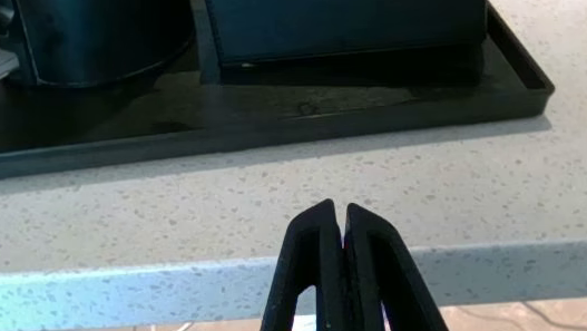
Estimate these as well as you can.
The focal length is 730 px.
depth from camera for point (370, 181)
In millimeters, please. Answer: Roughly 387 mm
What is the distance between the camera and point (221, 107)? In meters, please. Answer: Roughly 0.443 m
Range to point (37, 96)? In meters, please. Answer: Roughly 0.465 m
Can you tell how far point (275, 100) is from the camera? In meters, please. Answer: Roughly 0.447 m
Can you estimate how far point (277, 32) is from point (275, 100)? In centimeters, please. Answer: Roughly 4.6 cm
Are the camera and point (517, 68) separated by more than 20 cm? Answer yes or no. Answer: Yes
